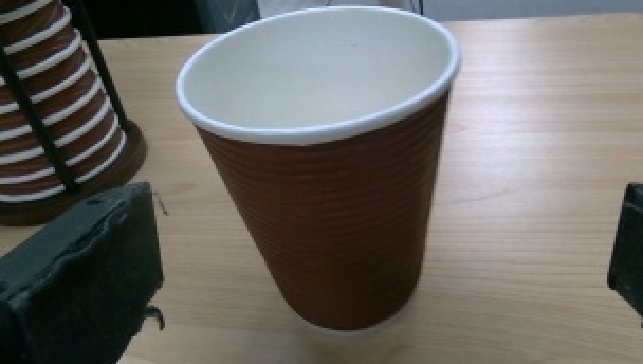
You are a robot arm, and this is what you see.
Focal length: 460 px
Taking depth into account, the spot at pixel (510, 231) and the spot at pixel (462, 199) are 3.1 centimetres apart.
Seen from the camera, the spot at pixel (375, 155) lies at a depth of 11.9 centimetres.
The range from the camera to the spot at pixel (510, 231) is 21.9 centimetres.
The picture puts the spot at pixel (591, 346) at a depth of 16.9 centimetres.
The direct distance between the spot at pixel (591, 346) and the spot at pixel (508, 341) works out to 3.0 centimetres.
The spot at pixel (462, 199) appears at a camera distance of 24.0 centimetres.
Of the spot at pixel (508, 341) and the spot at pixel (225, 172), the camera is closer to the spot at pixel (225, 172).
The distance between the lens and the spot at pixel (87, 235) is 7.1 centimetres.
